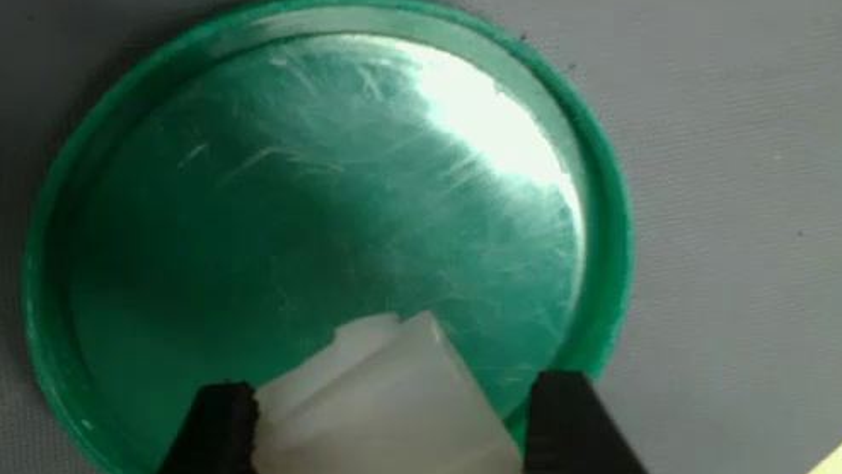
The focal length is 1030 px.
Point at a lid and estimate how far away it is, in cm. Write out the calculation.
Location: (324, 161)
Edge pixels: (24, 268), (622, 190)
Apparent size = √((622 - 24)² + (268 - 190)²) = 603 px
Physical size ≈ 8.7 cm
Distance from the camera = focal length × physical size / apparent size = 1030 × 8.7 / 603 = 14.9 cm
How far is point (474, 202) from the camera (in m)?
0.155
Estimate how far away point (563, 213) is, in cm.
15.7
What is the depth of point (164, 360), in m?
0.157
